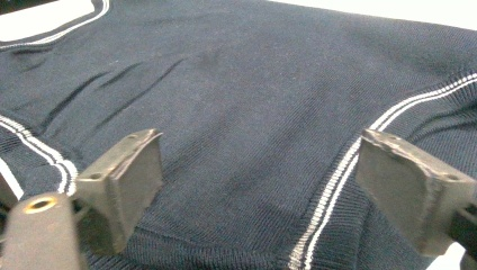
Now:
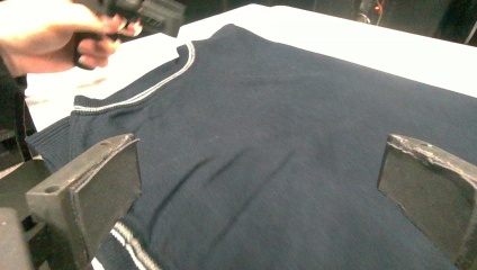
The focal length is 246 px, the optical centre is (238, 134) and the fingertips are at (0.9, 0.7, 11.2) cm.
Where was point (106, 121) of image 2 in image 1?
[7, 56]
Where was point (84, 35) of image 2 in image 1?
out of view
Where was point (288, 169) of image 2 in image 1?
[172, 73]
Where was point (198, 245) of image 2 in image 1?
[84, 129]
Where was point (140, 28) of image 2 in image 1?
out of view
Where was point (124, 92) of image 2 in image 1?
[31, 36]
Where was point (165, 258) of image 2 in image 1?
[54, 140]
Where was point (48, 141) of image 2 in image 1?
out of view
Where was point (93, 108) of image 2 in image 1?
out of view
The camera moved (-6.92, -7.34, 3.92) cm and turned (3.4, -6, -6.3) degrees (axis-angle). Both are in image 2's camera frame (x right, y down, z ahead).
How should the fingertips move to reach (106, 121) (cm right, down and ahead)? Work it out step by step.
Match in image 1: (7, 56)
Lens distortion: small
Without the rotation = (7, 56) rotated by (-3.4, 6, 6.3) degrees = (63, 57)
Shift in y = 57 - 121 = -64 px
Pixels from centre = 57 - 134 = -77 px
Depth = (focal length * move down - pixels from centre * move ahead) / shift = (246 * (-7.34) - (-77) * 3.92) / (-64) = (-1805.64 - (-301.84)) / (-64) = -1503.8 / (-64) = 23.5 cm
Right of the camera = (x - centre x) * depth / focal length = (106 - 238) * 23.5 / 246 = -12.6 cm
Down from the camera = (y - centre y) * depth / focal length = (121 - 134) * 23.5 / 246 = -1.2 cm
Offset = (right, down, depth) - fingertips = (-12.6, -1.2, 23.5) - (0.9, 0.7, 11.2) = (-13.5, -1.9, 12.3) cm
If I closed now, would that point be between the fingertips? no
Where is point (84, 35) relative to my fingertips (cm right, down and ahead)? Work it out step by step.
Match in image 1: out of view, so can't triangulate
Depth by eye: about 26.6 cm
Right of the camera: about -16.8 cm
Down from the camera: about -10.9 cm
Offset = (right, down, depth) - fingertips = (-16.8, -10.9, 26.6) - (0.9, 0.7, 11.2) = (-17.7, -11.6, 15.4) cm
If I closed now, would that point be between the fingertips? no
